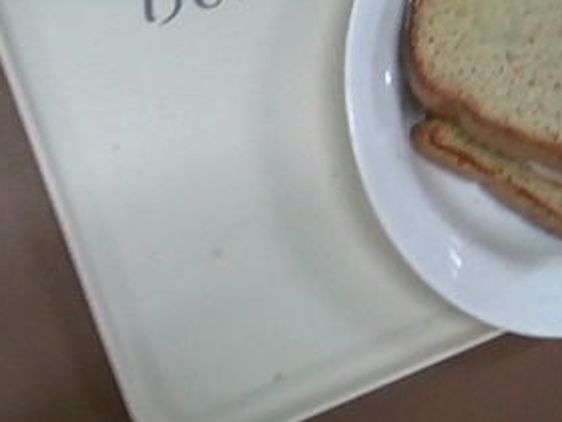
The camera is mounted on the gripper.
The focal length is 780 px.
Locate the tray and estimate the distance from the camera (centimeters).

(209, 224), 33.7 cm

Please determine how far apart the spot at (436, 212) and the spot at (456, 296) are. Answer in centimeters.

3.8

